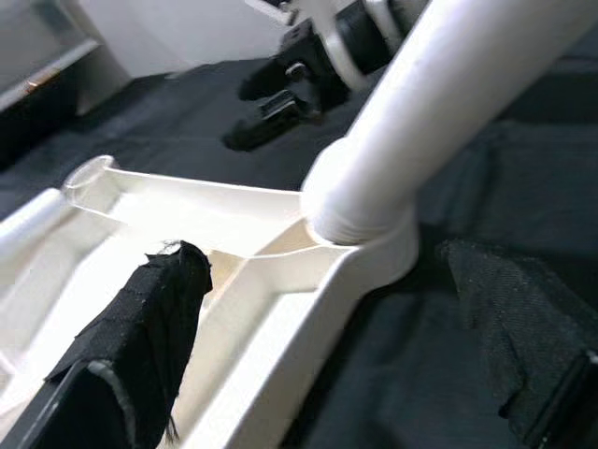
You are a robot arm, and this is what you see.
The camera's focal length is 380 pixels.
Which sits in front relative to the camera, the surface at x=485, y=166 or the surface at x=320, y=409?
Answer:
the surface at x=320, y=409
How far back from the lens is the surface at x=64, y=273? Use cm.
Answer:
It's about 34.2 cm away.
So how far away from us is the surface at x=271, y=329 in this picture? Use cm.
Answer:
Its depth is about 21.7 cm.
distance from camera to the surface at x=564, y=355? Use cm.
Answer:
That's 6.2 cm.
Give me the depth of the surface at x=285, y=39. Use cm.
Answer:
It's about 26.5 cm away.
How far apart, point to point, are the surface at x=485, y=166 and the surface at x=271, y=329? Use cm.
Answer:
Straight line: 16.6 cm.
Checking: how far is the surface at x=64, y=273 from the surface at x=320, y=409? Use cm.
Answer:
Around 28.2 cm.
